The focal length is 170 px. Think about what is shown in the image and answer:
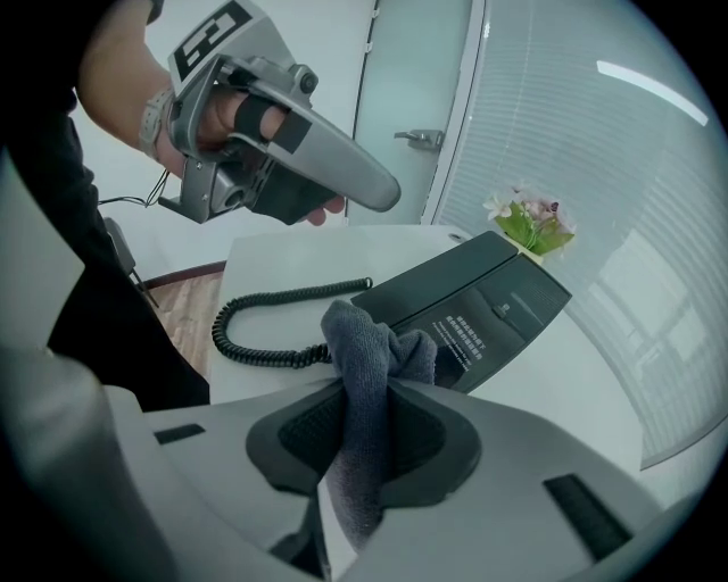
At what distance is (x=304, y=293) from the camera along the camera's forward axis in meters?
0.18

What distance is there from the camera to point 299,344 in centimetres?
14.4

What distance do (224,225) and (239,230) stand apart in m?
0.12

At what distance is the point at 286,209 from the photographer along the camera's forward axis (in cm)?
12.7

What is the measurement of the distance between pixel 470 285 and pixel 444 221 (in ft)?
1.78

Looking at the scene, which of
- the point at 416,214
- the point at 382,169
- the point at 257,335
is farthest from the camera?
the point at 416,214

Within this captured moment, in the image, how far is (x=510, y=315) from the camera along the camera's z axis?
0.375 ft

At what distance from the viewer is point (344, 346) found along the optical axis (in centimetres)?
9.9

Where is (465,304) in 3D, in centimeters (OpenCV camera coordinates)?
(8.4, 1.1, 13.1)

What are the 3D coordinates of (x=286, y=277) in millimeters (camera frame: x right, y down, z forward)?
(-102, -17, 209)

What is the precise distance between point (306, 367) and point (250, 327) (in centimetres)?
7.1

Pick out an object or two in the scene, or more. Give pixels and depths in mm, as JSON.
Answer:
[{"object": "cloth", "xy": [370, 340], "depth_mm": 99}, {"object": "desk phone", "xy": [505, 284], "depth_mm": 130}]

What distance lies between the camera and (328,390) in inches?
3.24

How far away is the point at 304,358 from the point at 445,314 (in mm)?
117

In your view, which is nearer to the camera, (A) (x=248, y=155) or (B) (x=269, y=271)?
(A) (x=248, y=155)

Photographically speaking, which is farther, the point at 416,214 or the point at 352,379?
the point at 416,214

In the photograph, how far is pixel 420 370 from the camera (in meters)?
0.11

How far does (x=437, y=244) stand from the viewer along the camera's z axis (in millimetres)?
362
